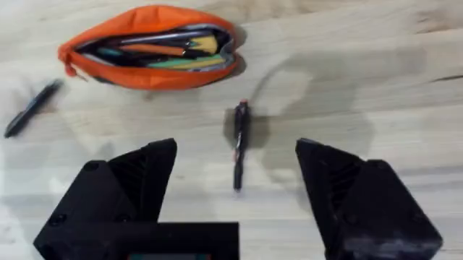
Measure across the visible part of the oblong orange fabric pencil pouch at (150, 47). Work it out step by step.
Physical size ~ 20.3 cm
Opposite edges: (60, 47), (234, 47)
Apparent size = 234 - 60 = 174 px
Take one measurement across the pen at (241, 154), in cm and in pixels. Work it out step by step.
Physical size ~ 12.9 cm
Opposite edges: (241, 188), (242, 100)
Apparent size = sqrt((242 - 241)**2 + (188 - 100)**2) = 88 px
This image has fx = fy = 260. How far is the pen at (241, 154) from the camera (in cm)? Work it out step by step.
Depth = focal length * physical size / apparent size = 260 * 12.9 / 88 = 38.1 cm
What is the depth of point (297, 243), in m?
0.383
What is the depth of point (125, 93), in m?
0.403
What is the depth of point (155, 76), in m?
0.303
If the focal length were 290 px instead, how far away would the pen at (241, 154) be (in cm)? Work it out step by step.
Depth = focal length * physical size / apparent size = 290 * 12.9 / 88 = 42.5 cm
